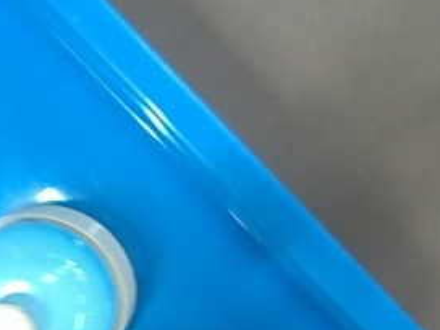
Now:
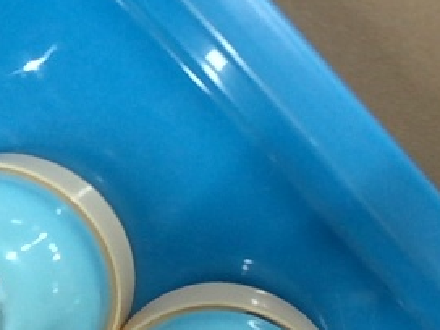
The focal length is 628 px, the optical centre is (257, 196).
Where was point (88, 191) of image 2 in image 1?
[98, 228]
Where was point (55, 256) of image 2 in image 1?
[82, 277]
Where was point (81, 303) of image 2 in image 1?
[100, 308]
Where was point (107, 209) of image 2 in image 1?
[115, 243]
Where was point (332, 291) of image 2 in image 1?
[270, 296]
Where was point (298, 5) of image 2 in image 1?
[238, 106]
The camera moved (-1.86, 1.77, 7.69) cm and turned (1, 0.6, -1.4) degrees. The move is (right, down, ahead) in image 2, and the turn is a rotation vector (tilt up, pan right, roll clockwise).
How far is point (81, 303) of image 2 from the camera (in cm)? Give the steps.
Match in image 1: (100, 308)
Lens distortion: small
Without the rotation = (100, 308) rotated by (-1, -0.6, 1.4) degrees = (90, 316)
Parallax in y = 316 - 303 = 13 px
Pixels from centre = 316 - 196 = 120 px
Depth = (focal length × move down - pixels from centre × move ahead) / parallax = (628 × 1.77 - 120 × 7.69) / 13 = (1111.56 - 922.8) / 13 = 188.76 / 13 = 14.5 cm
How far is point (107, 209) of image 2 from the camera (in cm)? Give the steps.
Match in image 1: (115, 243)
Lens distortion: small
Without the rotation = (115, 243) rotated by (-1, -0.6, 1.4) degrees = (107, 251)
Parallax in y = 251 - 209 = 42 px
Pixels from centre = 251 - 196 = 55 px
Depth = (focal length × move down - pixels from centre × move ahead) / parallax = (628 × 1.77 - 55 × 7.69) / 42 = (1111.56 - 422.95) / 42 = 688.61 / 42 = 16.4 cm
